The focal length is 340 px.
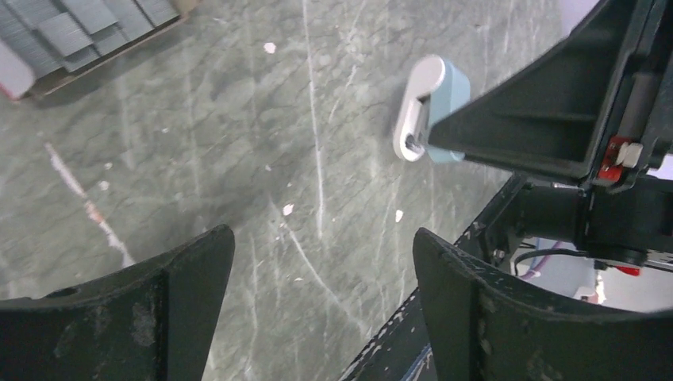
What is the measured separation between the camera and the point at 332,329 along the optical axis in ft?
0.800

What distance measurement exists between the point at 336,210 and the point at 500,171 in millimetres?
249

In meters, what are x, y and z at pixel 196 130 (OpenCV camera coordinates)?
(-0.070, -0.031, 0.173)

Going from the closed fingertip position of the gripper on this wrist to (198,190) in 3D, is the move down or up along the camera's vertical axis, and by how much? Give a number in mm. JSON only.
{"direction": "up", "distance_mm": 19}

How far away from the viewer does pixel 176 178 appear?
0.168 m

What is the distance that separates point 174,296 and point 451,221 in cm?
28.8

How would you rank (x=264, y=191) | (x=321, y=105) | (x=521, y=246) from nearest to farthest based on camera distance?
(x=264, y=191)
(x=321, y=105)
(x=521, y=246)

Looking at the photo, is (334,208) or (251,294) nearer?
(251,294)

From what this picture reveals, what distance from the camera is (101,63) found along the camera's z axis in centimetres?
14.4

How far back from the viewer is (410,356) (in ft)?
1.007

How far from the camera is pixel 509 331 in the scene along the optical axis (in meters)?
0.066

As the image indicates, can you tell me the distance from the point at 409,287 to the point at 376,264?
0.172 ft

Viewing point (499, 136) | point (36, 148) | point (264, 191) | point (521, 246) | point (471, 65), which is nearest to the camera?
point (36, 148)

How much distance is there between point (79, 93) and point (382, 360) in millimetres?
272

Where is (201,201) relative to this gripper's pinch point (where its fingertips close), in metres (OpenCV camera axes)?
(-0.063, -0.013, 0.028)

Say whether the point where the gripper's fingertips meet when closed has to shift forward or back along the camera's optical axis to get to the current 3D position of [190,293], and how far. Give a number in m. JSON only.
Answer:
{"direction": "back", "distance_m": 0.046}

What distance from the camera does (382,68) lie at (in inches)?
10.07

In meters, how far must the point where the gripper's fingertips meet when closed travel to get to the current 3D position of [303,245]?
0.075

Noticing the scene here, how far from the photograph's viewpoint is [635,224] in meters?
0.310

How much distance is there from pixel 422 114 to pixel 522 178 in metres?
0.267

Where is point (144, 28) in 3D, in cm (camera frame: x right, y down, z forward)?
(-8.4, -7.2, 14.9)

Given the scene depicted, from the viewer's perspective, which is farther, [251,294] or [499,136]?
[251,294]

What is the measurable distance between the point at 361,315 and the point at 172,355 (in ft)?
0.617

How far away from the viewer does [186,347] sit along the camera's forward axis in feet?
0.334

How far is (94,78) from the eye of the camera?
0.144 meters

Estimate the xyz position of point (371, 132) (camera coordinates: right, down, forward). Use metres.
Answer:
(0.027, -0.044, 0.254)

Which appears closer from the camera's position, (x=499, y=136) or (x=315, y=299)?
(x=499, y=136)
